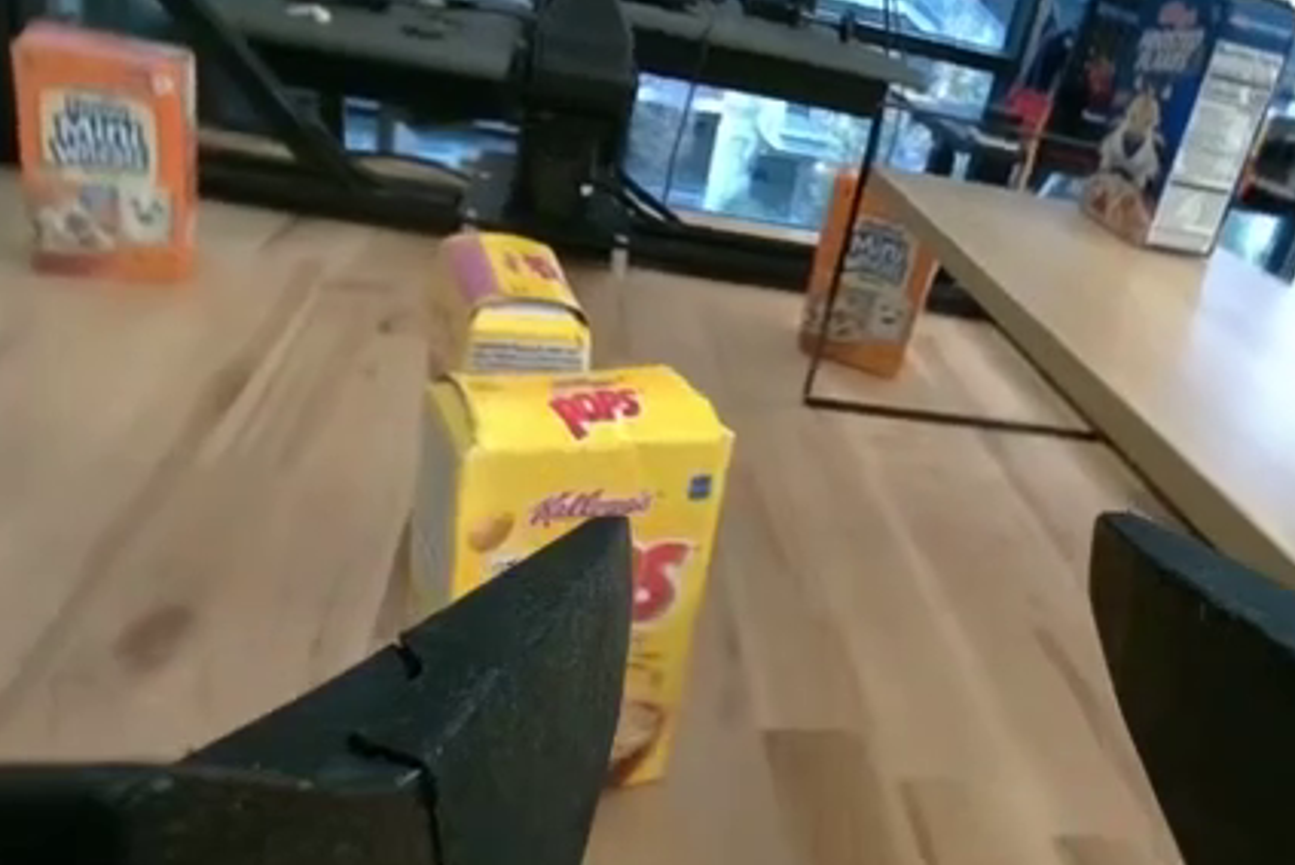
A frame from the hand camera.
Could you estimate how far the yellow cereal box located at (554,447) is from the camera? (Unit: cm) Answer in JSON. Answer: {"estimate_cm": 24.0}
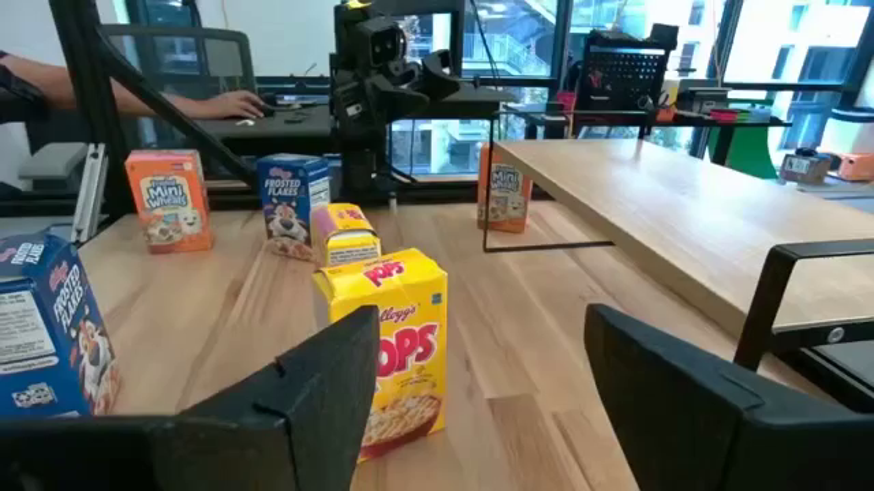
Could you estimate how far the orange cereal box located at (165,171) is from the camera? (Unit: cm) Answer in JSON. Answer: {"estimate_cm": 52.1}
